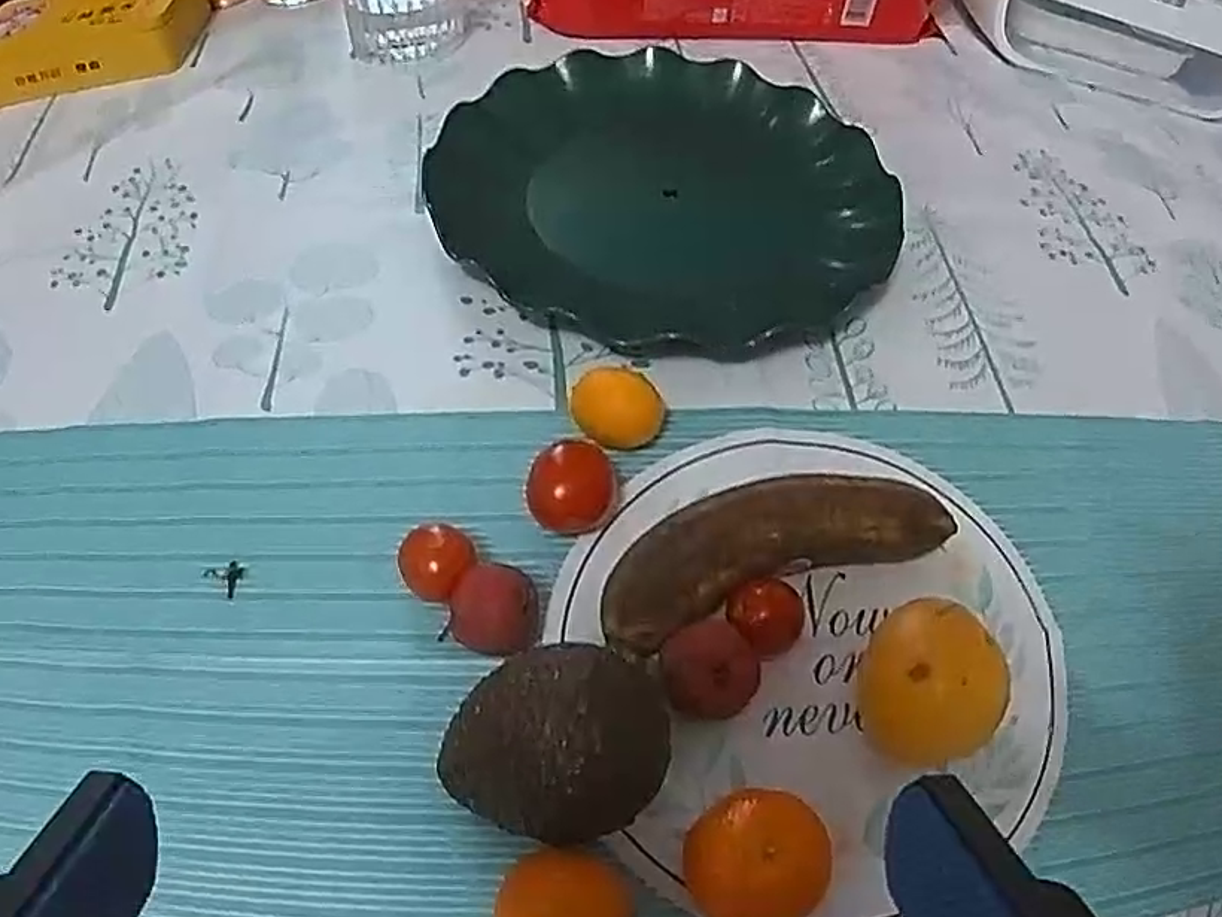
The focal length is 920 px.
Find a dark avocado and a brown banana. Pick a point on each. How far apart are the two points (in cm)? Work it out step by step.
Dark avocado: at (553, 746), depth ≈ 25.2 cm
Brown banana: at (777, 541), depth ≈ 31.1 cm
Difference across the image ≈ 9.8 cm
Depth difference = 31.1 - 25.2 = 5.9 cm
Total distance = sqrt(difference across the image^2 + depth difference^2) = sqrt(9.8^2 + 5.9^2) = 11.4 cm
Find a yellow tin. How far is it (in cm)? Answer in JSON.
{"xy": [79, 38], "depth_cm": 52.4}
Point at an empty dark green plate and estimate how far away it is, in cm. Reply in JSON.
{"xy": [665, 209], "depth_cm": 43.8}
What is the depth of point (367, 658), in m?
0.326
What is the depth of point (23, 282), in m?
0.445
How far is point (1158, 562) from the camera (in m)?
0.330
